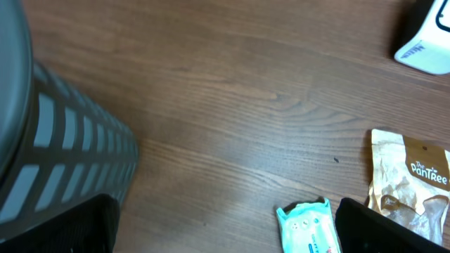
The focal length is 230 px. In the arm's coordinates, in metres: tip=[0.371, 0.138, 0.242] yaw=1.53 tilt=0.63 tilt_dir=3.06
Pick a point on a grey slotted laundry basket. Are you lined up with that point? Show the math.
Grey slotted laundry basket: at (69, 147)
Where the gripper would land if it went straight down: (219, 178)
Error right in the picture ≈ -0.091 m
Error up in the picture ≈ 0.027 m
Picture right, in the arm's axes = (cos(yaw), sin(yaw)) = (cos(1.53), sin(1.53)) = (0.041, 0.999)
Picture up, in the arm's axes = (-sin(yaw), cos(yaw)) = (-0.999, 0.041)
Move = error right × picture right + error up × picture up = -0.091 × (0.041, 0.999) + 0.027 × (-0.999, 0.041) = (-0.031, -0.090) m
New position = tip + move = (0.371, 0.138) + (-0.031, -0.090) = (0.340, 0.048) m
Length of the move = √((-0.031)² + (-0.090)²) = 0.095 m
Lined up (within 0.02 m)? 0.095 ≥ 0.02, so no
